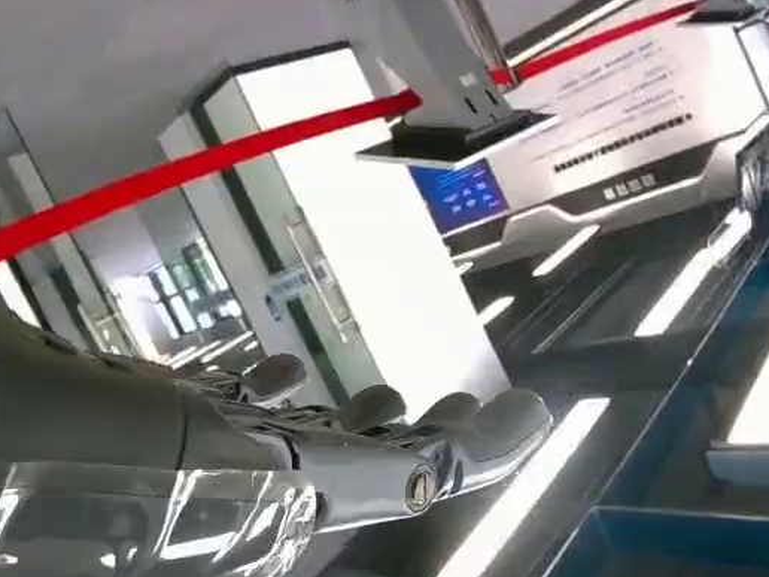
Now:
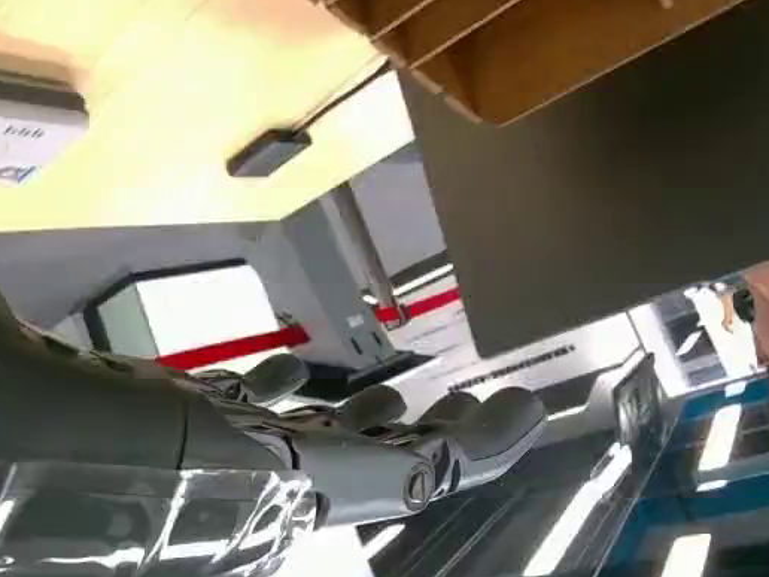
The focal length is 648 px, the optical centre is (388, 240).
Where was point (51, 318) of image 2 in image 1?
[162, 122]
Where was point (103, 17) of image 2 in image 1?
out of view
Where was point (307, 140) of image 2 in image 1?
out of view
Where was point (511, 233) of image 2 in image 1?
out of view
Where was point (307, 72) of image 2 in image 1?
out of view
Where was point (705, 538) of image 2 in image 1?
out of view
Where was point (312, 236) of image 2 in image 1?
out of view
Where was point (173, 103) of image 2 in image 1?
out of view
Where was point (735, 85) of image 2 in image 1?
out of view
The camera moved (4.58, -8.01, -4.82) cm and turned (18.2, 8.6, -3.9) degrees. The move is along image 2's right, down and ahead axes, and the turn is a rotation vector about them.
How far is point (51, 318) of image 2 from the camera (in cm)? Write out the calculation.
In image 1: (162, 122)
Lens distortion: small
Without the rotation = (162, 122) rotated by (-18.2, -8.6, 3.9) degrees = (51, 310)
Parallax in y = 310 - 318 = -8 px, too small to triangulate
Estimated depth ≈ 370.3 cm
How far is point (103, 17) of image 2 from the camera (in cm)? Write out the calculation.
In image 1: out of view, so can't triangulate
Estimated depth ≈ 32.2 cm
